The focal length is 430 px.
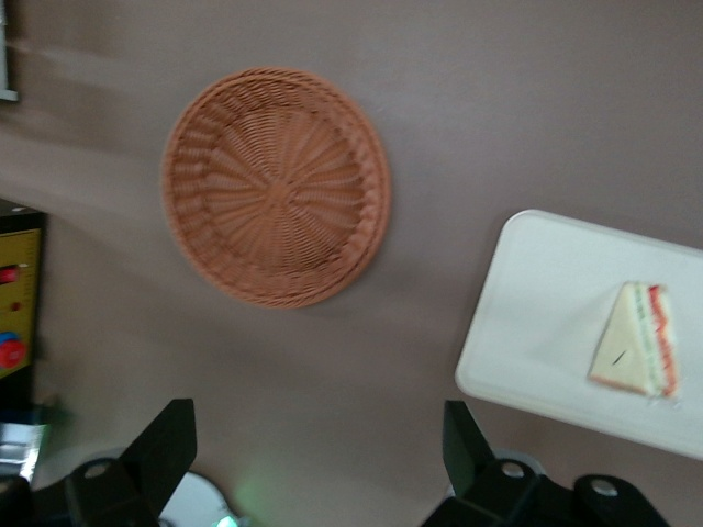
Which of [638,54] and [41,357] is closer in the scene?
[638,54]

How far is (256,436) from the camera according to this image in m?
0.672

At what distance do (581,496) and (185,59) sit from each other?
24.80 inches

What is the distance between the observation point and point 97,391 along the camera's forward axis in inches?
27.30

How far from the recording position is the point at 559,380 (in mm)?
583

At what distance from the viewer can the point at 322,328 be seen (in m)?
0.616

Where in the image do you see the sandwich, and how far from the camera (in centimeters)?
(636,354), 56.1 centimeters

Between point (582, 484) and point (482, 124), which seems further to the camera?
point (482, 124)

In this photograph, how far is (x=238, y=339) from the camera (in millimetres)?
638

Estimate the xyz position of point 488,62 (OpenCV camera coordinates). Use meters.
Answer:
(0.161, -0.250, 0.510)

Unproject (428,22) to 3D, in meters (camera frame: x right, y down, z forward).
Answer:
(0.089, -0.297, 0.509)

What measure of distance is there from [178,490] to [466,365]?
0.479 meters

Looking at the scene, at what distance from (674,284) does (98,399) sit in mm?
865

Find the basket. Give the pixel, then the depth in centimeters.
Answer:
[276, 187], 56.2 centimeters

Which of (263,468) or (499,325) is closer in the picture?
(499,325)

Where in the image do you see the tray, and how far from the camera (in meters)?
(560, 318), 0.565 meters

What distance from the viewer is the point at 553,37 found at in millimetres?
496

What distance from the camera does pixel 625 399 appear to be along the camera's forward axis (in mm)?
577

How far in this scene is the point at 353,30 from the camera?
1.713 feet

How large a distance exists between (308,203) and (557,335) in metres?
0.377
